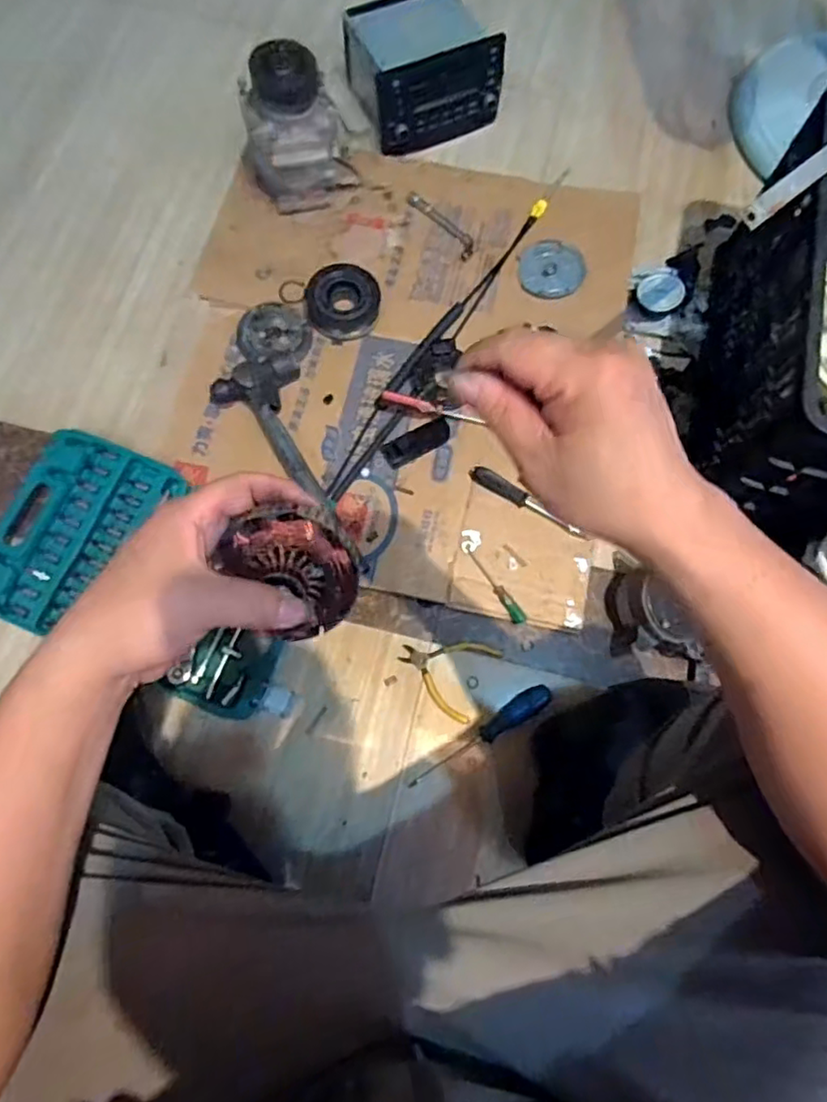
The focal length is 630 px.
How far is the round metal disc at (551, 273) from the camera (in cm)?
94.0
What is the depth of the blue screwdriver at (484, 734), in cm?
74.4
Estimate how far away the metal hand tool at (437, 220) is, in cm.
96.3
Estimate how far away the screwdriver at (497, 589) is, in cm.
79.1
